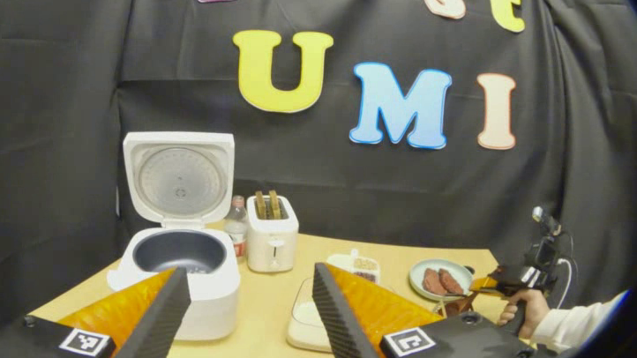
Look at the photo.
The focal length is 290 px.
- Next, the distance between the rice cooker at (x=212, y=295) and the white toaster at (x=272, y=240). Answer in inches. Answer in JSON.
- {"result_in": 13.4}
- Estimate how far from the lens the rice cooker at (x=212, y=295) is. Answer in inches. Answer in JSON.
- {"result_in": 16.2}
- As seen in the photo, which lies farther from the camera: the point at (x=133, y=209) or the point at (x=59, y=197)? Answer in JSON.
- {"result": "point at (x=133, y=209)"}
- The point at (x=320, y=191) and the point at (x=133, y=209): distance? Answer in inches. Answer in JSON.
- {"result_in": 33.0}
